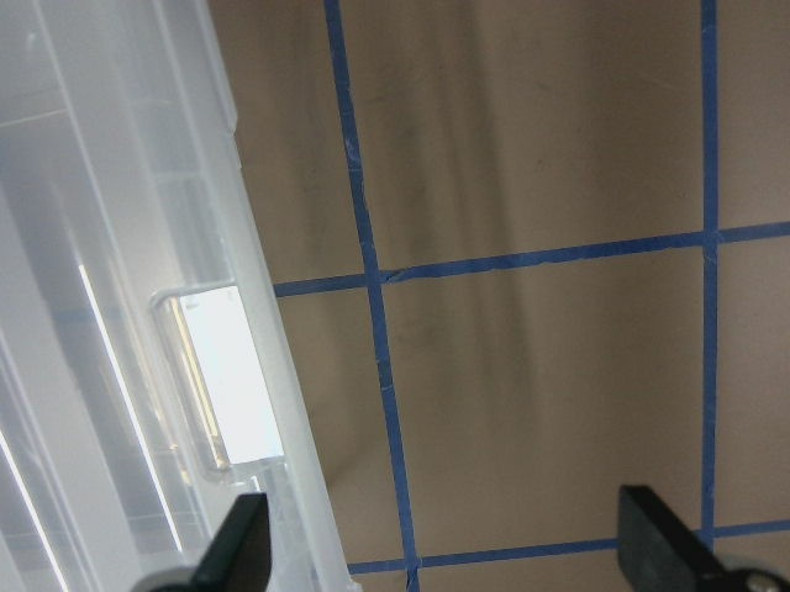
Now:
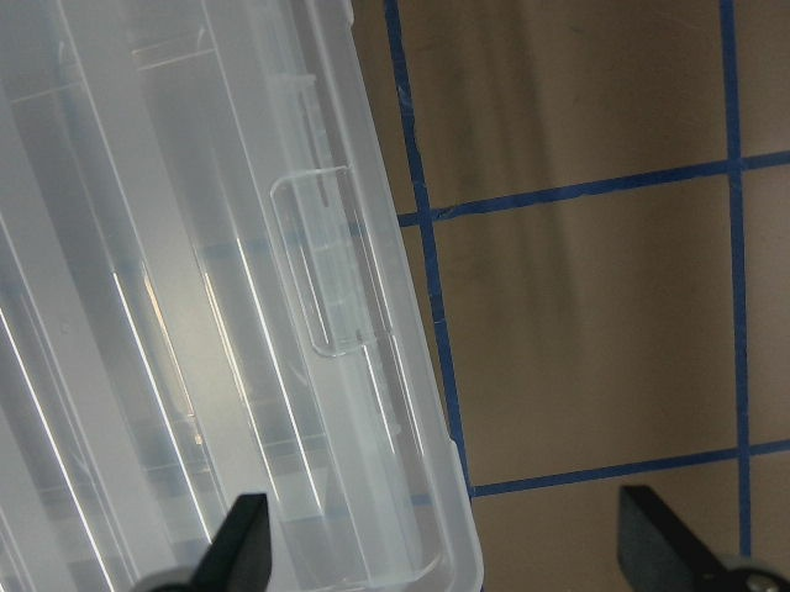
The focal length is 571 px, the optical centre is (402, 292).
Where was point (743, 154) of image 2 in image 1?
[721, 226]
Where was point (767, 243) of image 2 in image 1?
[742, 320]
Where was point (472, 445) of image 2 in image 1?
[419, 516]
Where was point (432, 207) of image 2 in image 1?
[381, 269]
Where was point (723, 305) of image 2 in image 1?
[692, 383]
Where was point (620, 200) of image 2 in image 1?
[584, 269]
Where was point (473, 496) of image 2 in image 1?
[419, 567]
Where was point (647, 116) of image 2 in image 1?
[617, 181]
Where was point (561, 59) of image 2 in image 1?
[524, 117]
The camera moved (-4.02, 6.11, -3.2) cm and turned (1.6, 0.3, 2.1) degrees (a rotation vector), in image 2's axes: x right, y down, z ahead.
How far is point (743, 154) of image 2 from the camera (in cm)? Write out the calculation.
Match in image 1: (721, 226)
Lens distortion: small
With the camera's turn undone = (721, 226) rotated by (-1.6, -0.3, -2.1) degrees = (714, 231)
Shift in y = 231 - 154 = 77 px
Pixels from centre = 231 - 292 = -61 px
Depth = (focal length * move down - pixels from centre * move ahead) / shift = (571 * 6.11 - (-61) * (-3.2)) / 77 = (3488.81 - 195.2) / 77 = 3293.61 / 77 = 42.8 cm
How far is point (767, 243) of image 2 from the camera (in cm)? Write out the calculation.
Match in image 1: (742, 320)
Lens distortion: small
With the camera's turn undone = (742, 320) rotated by (-1.6, -0.3, -2.1) degrees = (740, 323)
Shift in y = 323 - 243 = 80 px
Pixels from centre = 323 - 292 = 31 px
Depth = (focal length * move down - pixels from centre * move ahead) / shift = (571 * 6.11 - 31 * (-3.2)) / 80 = (3488.81 - (-99.2)) / 80 = 3588.01 / 80 = 44.9 cm
